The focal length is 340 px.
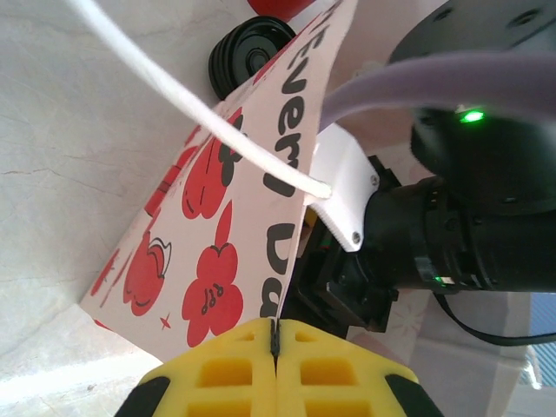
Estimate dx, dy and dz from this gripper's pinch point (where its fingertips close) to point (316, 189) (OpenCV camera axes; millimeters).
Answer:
(13, -42, 18)

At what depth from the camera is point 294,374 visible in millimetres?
63

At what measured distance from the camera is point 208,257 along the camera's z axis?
15.3 centimetres

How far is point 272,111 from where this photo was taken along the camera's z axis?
0.15 m

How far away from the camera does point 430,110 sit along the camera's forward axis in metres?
0.10

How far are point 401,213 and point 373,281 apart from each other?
0.04 m

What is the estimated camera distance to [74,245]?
0.28 m

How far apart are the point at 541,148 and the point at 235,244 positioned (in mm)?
105

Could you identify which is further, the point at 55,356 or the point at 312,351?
the point at 55,356

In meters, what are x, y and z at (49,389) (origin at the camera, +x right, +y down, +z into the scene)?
(-0.177, 0.143, 0.267)

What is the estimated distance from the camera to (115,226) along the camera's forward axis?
0.989ft

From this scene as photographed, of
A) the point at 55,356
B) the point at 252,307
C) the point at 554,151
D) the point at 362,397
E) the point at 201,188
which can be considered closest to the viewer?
the point at 362,397

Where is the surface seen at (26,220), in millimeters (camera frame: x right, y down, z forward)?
(-190, 8, 261)

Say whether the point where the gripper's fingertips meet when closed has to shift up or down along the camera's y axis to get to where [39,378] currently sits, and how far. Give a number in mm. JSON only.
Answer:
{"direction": "down", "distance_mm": 96}

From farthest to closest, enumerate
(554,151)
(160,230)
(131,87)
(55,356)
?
(131,87), (55,356), (160,230), (554,151)

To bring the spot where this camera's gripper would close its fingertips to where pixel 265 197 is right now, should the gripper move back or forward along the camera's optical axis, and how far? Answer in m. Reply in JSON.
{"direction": "forward", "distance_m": 0.040}

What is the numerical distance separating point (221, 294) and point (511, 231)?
4.60 inches

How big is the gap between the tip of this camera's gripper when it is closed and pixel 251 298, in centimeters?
3.2

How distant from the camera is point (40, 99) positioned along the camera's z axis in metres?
0.27

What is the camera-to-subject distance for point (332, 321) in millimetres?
189

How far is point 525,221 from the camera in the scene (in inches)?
5.04

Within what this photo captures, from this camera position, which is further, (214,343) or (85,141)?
(85,141)

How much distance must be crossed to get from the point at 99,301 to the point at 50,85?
0.582 feet

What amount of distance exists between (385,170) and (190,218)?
4.79 inches

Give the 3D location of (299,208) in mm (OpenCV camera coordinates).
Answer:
(9, 0, 115)

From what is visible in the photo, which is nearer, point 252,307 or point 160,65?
point 252,307

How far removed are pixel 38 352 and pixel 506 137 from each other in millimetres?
327
